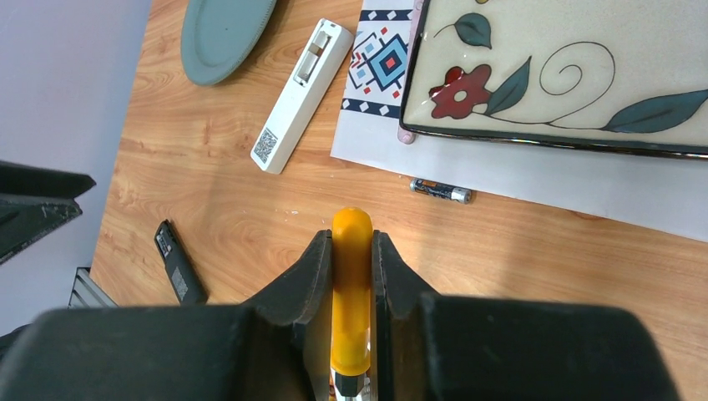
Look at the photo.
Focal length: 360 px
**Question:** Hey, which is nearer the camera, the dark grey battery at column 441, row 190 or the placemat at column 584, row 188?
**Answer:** placemat

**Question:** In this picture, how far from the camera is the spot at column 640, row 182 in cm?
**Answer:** 17.6

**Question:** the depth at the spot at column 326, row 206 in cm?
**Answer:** 31.3

